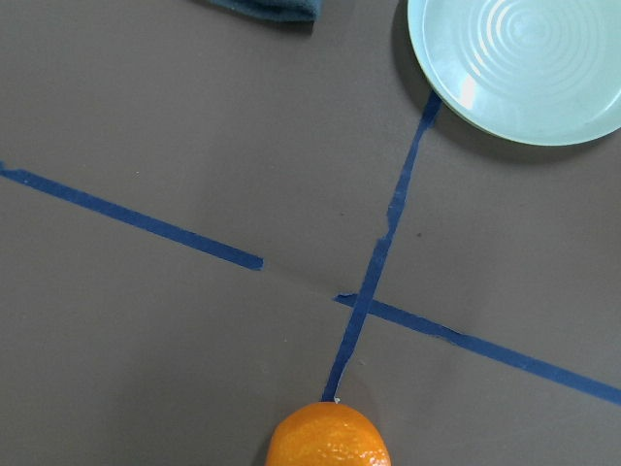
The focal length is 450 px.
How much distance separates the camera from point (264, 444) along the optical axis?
29.1 centimetres

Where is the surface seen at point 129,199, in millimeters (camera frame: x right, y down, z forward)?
(-126, -22, 310)

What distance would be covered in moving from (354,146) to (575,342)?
0.200 m

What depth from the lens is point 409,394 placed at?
0.295 metres

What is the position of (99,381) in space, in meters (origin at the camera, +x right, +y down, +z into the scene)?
(-0.140, 0.098, 0.295)

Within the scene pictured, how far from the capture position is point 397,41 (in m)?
0.325

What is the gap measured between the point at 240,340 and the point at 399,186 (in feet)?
0.493

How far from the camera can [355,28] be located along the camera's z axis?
1.069ft

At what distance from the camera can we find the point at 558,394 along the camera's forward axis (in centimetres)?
29.6

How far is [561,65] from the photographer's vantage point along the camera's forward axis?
31.8 centimetres

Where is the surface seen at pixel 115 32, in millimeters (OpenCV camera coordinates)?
(-142, -144, 325)

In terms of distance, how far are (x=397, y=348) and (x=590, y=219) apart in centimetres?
16.1

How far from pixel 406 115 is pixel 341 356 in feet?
0.569

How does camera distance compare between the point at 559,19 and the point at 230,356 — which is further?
the point at 559,19

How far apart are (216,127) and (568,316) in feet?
0.898

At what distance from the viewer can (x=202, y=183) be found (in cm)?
31.1

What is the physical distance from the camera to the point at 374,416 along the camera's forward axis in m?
0.293

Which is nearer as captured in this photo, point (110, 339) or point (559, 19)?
point (110, 339)

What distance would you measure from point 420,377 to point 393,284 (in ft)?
0.206

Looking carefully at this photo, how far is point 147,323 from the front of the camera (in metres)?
0.300
